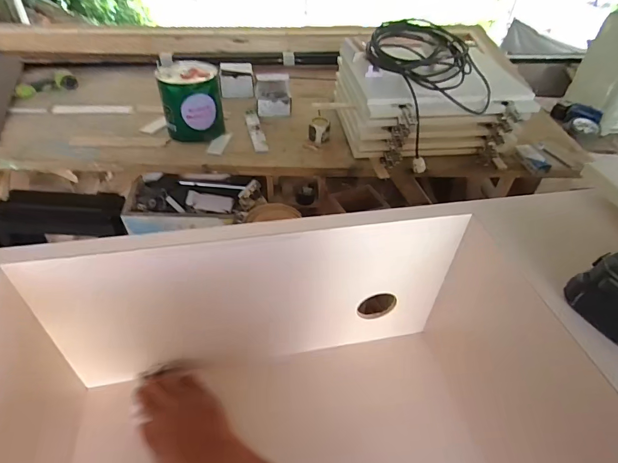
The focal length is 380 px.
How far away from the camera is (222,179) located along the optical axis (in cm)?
129.5

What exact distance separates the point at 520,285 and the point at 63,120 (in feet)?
4.825

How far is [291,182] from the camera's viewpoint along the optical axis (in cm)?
133.2

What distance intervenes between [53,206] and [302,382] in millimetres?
1294

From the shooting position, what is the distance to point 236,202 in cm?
127.0

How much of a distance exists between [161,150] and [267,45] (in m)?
0.862

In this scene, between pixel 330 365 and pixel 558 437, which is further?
pixel 330 365

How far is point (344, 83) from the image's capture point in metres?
1.347

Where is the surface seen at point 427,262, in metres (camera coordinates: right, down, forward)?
(0.201, 0.053, 0.650)

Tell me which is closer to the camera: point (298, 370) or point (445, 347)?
point (445, 347)

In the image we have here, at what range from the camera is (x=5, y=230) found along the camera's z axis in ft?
4.122

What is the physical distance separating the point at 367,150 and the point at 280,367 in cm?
73.5

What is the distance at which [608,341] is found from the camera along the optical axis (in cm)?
36.2

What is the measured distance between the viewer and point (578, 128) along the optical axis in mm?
1492

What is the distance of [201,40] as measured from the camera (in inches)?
69.87

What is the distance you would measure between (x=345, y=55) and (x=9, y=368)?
1.251 metres

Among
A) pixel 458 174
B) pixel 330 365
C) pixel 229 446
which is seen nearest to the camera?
pixel 229 446

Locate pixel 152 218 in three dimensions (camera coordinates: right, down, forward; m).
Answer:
(-0.507, -0.043, 1.245)

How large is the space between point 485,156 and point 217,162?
2.800 ft

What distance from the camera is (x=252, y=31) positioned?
176.7 centimetres

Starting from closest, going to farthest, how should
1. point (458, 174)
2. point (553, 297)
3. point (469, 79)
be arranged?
point (553, 297), point (469, 79), point (458, 174)

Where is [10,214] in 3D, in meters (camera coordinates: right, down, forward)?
(-1.018, -0.059, 1.310)

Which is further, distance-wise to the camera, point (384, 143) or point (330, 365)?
point (384, 143)
